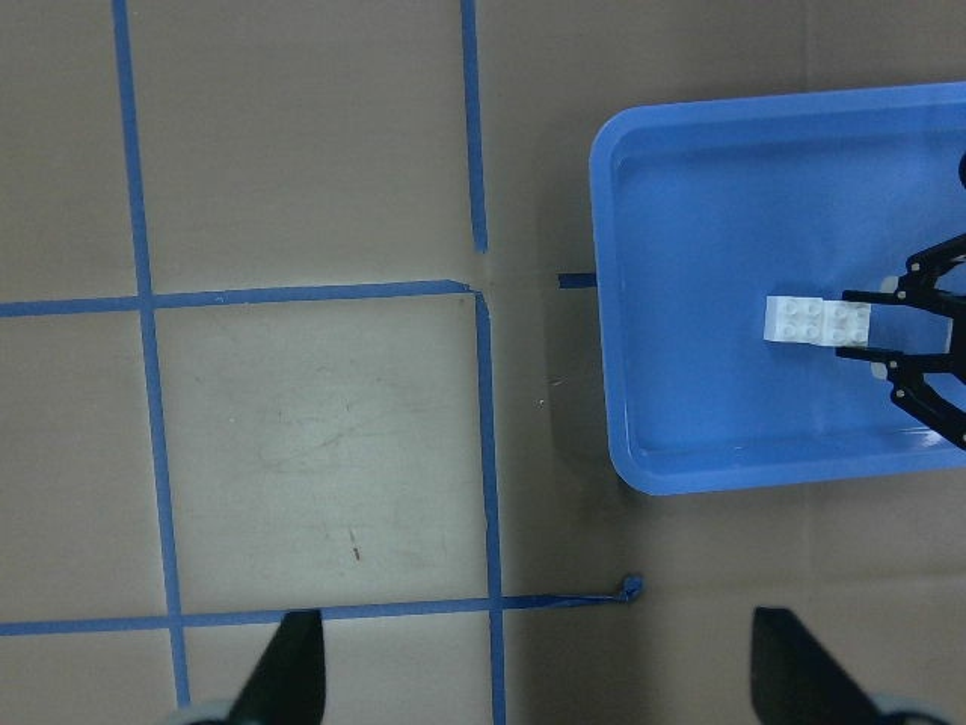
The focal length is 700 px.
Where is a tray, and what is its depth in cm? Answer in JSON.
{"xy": [681, 228], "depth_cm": 50.5}
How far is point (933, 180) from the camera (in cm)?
50.5
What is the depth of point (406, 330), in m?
0.508
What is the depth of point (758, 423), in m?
0.521
